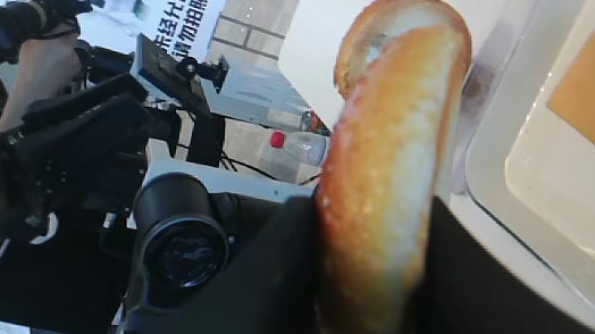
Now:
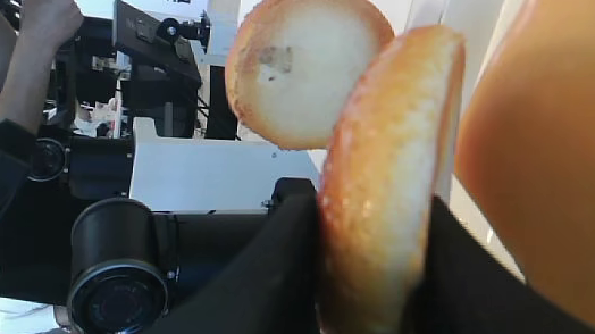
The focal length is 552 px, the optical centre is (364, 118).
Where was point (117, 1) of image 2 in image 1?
[141, 35]
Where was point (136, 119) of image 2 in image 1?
[151, 140]
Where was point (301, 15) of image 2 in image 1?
[409, 13]
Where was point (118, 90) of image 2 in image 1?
hidden
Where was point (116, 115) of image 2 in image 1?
hidden
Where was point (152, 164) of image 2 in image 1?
hidden
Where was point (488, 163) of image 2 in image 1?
[593, 97]
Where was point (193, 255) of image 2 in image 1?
[250, 227]
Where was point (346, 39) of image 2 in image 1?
hidden
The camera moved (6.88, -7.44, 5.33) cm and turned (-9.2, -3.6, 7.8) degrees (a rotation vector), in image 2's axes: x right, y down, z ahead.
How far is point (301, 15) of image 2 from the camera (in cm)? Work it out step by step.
In image 1: (409, 13)
Lens distortion: small
Corrected for the turn = (409, 13) rotated by (9.2, 3.6, -7.8) degrees = (425, -91)
Shift in x = 425 - 301 = 124 px
Pixels from centre = 425 - 364 = 61 px
Depth = (focal length * move right - pixels from centre * move ahead) / shift = (552 * 6.88 - 61 * 5.33) / 124 = (3797.76 - 325.13) / 124 = 3472.63 / 124 = 28.0 cm
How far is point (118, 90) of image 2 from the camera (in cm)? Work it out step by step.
In image 1: hidden, so can't triangulate
Depth ≈ 363.0 cm
